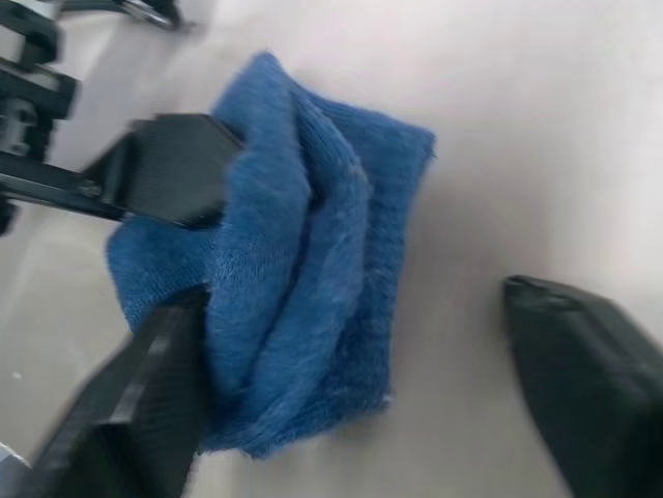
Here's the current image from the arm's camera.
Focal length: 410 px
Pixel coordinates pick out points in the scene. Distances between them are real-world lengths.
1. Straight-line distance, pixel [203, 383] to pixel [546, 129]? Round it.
Straight line: 4 inches.
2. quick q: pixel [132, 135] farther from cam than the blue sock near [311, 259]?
yes
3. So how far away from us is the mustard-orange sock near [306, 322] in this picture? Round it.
I can't tell, because I don't see any mustard-orange sock.
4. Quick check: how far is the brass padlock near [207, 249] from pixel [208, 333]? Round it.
I don't see a brass padlock.
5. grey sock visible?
no
